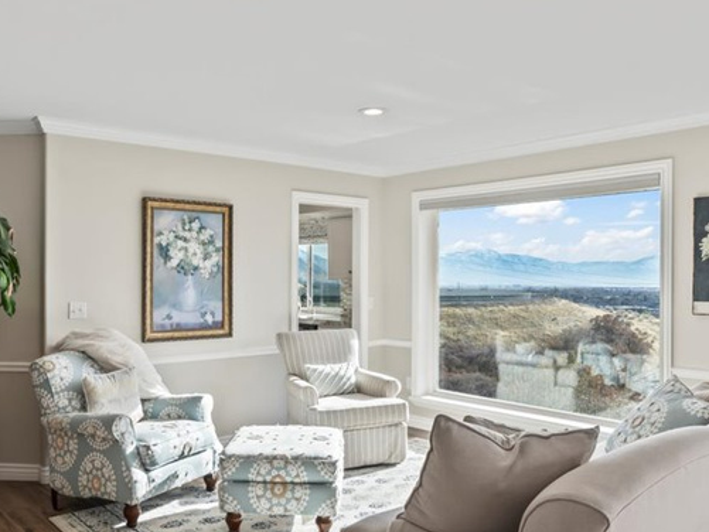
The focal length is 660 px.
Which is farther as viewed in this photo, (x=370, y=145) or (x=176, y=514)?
(x=370, y=145)

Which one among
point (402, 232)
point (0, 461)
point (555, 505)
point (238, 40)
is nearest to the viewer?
point (555, 505)

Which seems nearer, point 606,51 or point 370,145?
point 606,51

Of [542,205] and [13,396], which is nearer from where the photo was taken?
[13,396]

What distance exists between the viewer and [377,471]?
453 centimetres

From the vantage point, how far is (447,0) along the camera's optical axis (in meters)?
2.43

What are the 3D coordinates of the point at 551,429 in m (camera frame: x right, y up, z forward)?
(1.43, -1.20, 4.92)

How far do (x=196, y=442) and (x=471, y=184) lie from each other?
3.02 meters

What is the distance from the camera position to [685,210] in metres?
4.31

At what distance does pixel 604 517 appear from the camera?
160 cm

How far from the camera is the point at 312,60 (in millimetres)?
3066

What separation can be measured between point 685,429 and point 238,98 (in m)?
2.74

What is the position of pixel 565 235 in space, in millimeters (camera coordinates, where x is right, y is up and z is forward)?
(1584, 224, 5129)

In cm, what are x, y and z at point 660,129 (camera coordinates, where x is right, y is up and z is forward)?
(195, 87, 440)

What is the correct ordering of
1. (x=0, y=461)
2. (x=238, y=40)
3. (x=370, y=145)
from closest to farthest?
1. (x=238, y=40)
2. (x=0, y=461)
3. (x=370, y=145)

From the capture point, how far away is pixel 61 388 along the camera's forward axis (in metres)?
3.69

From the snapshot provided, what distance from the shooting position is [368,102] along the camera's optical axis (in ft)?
12.5

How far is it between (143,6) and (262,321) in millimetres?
3214

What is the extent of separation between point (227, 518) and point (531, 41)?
8.85ft

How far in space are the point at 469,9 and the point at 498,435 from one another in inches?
60.8

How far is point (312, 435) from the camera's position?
367 centimetres

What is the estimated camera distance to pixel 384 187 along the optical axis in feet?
20.5

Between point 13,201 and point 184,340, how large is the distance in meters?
1.50
